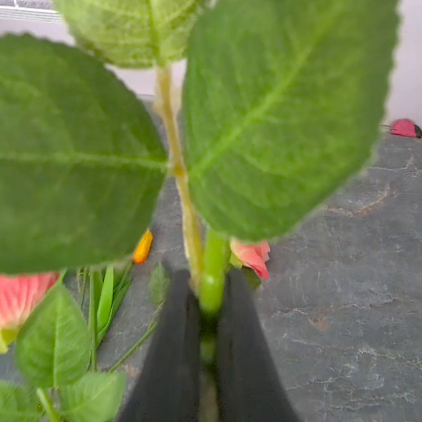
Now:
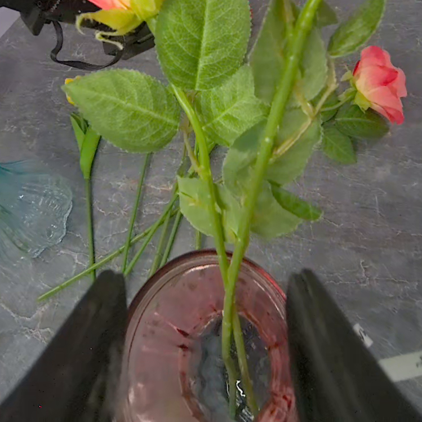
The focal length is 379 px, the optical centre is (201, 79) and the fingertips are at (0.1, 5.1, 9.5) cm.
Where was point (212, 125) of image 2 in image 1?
[69, 415]
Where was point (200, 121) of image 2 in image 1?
[58, 413]
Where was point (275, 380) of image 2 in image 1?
out of view
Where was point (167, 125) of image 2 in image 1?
[30, 418]
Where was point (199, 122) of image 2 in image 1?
[58, 414]
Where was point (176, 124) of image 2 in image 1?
[38, 416]
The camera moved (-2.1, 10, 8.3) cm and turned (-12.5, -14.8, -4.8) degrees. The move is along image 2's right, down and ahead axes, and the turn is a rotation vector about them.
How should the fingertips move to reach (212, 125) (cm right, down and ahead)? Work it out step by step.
Match in image 1: (69, 415)
Lens distortion: small, but non-square pixels can throw off triangulation
Depth by eye ~ 17.3 cm
Right of the camera = (x - centre x) * depth / focal length = (212 - 201) * 17.3 / 379 = 0.5 cm
Down from the camera = (y - centre y) * depth / focal length = (125 - 79) * 17.3 / 379 = 2.1 cm
From the fingertips = (right, down, depth) - fingertips = (0.5, 2.1, 17.3) - (0.1, 5.1, 9.5) = (0.4, -3.0, 7.8) cm
Would closing now pinch that exact spot? no
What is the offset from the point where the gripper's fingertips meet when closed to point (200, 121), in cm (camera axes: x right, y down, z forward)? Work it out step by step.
Match in image 1: (58, 413)
Lens distortion: small, but non-square pixels can throw off triangulation
Depth by eye ~ 17.2 cm
Right of the camera = (x - centre x) * depth / focal length = (200 - 201) * 17.2 / 379 = 0.0 cm
Down from the camera = (y - centre y) * depth / focal length = (121 - 79) * 17.2 / 379 = 1.9 cm
From the fingertips = (right, down, depth) - fingertips = (0.0, 1.9, 17.2) - (0.1, 5.1, 9.5) = (-0.1, -3.2, 7.7) cm
Would closing now pinch that exact spot? no
